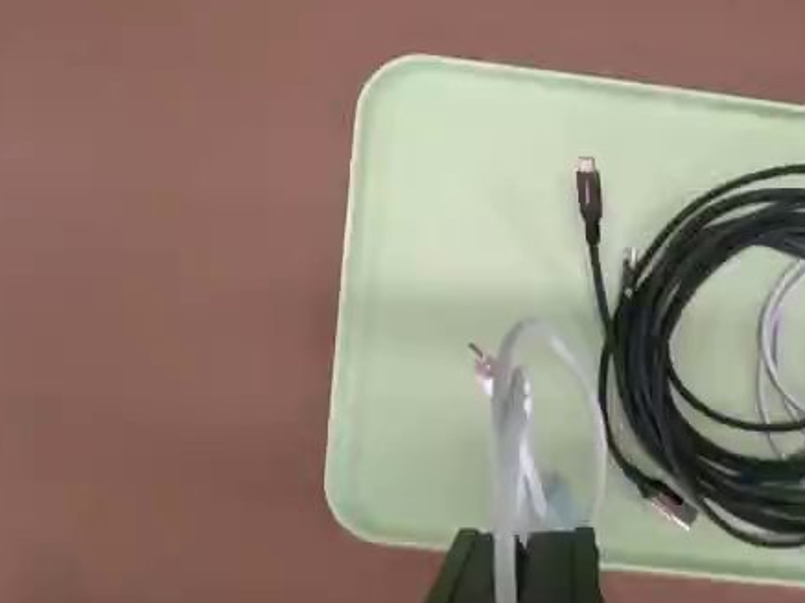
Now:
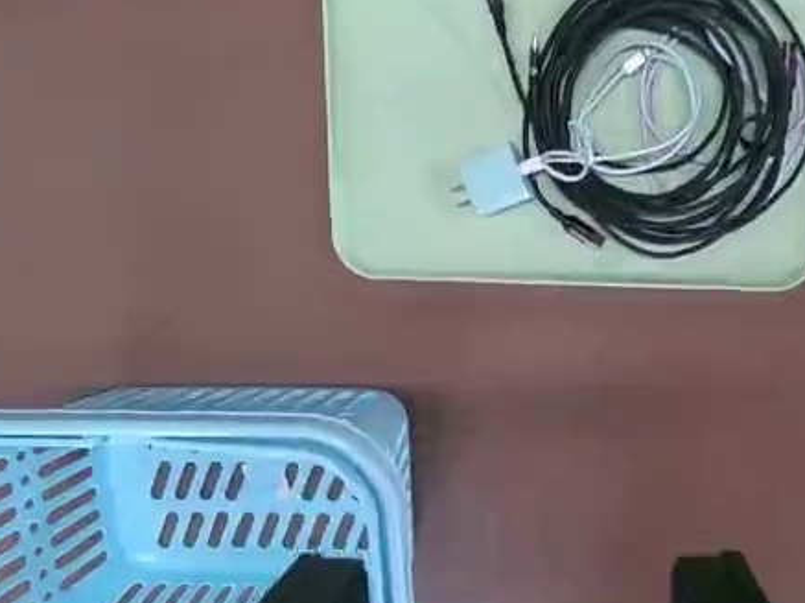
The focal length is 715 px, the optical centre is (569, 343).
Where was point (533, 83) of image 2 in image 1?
[623, 305]
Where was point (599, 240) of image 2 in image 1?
[689, 515]
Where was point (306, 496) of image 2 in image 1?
out of view
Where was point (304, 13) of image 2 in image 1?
[324, 186]
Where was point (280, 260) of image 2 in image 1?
[247, 505]
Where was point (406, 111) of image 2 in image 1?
[446, 325]
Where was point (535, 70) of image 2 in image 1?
[628, 290]
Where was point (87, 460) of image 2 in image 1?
out of view
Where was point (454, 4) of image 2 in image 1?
[527, 194]
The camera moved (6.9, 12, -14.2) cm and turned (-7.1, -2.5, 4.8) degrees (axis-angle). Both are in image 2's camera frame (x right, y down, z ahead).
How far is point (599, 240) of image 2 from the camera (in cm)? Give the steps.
Match in image 1: (689, 515)
Lens distortion: small
Without the rotation = (689, 515) rotated by (7.1, 2.5, -4.8) degrees = (729, 413)
Parallax in y = 413 - 240 = 173 px
Pixels from centre = 413 - 343 = 70 px
Depth = (focal length * move down - pixels from centre * move ahead) / parallax = (715 * 12 - 70 * (-14.2)) / 173 = (8580 - (-994)) / 173 = 9574 / 173 = 55.3 cm
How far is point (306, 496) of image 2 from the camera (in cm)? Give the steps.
Match in image 1: out of view, so can't triangulate
Estimated depth ~ 60.9 cm
